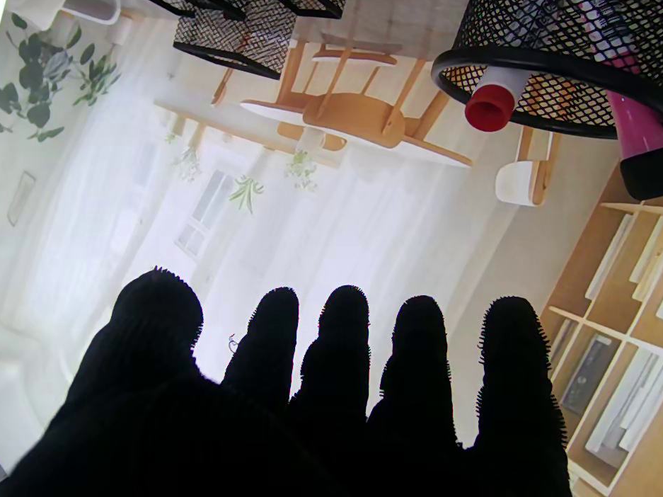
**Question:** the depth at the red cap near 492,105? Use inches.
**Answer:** approx. 4.9 inches

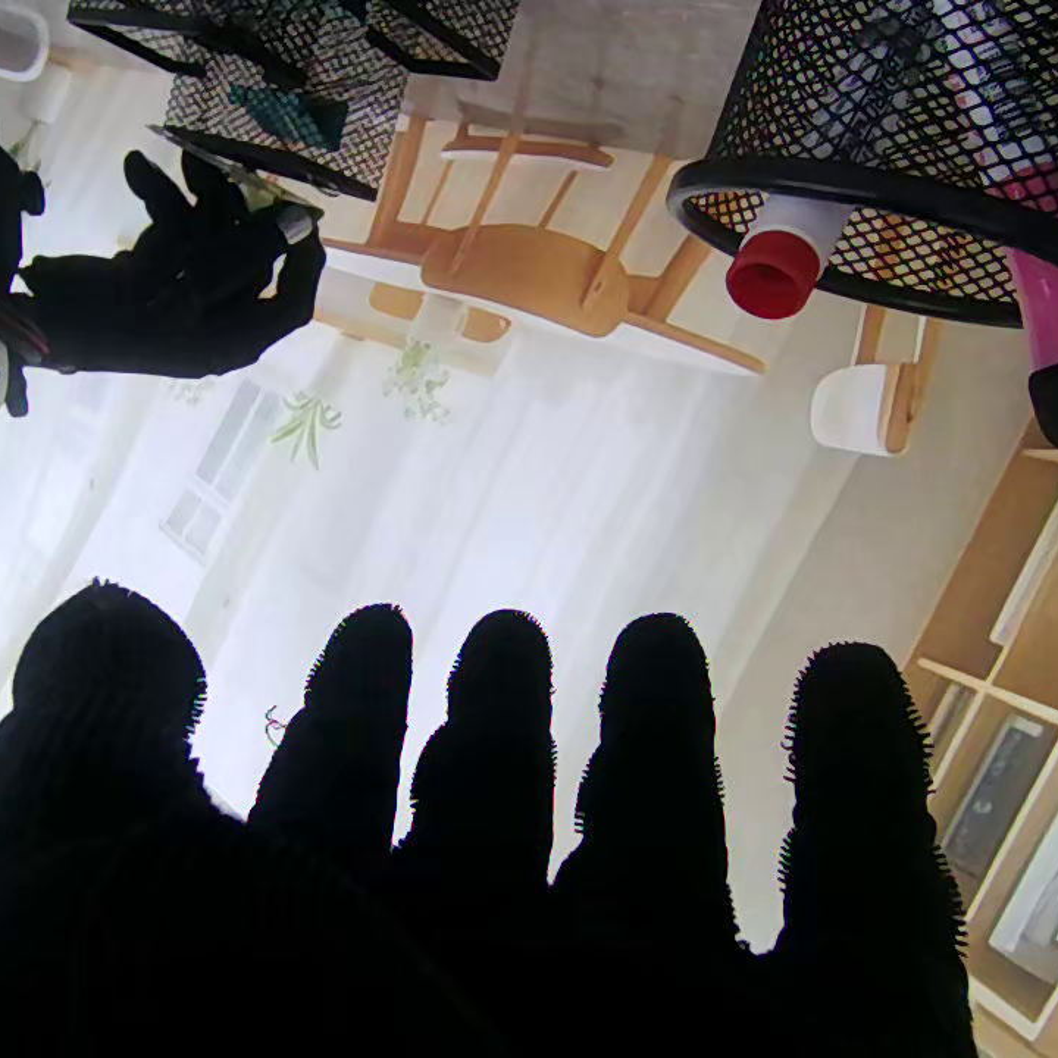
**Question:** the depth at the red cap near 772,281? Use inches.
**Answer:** approx. 5.4 inches

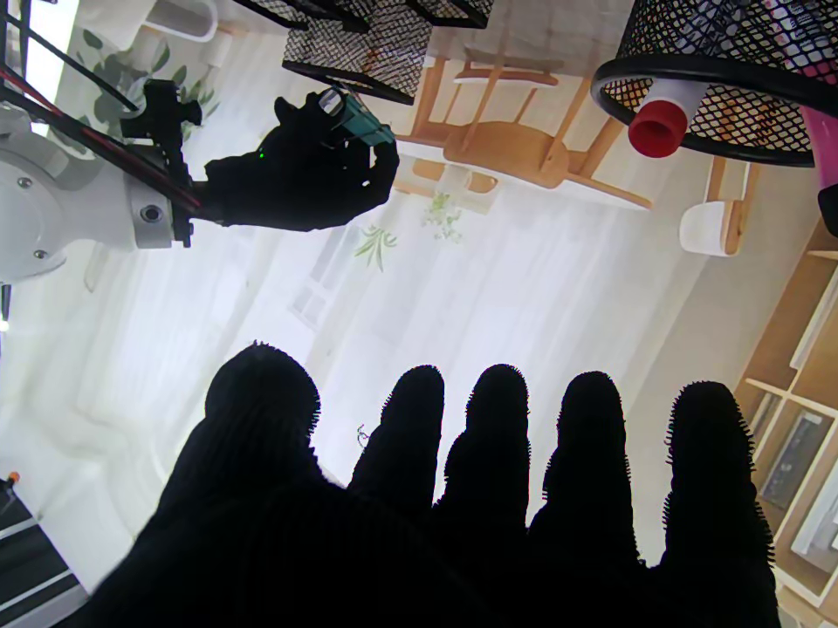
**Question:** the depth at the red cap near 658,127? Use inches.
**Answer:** approx. 5.0 inches

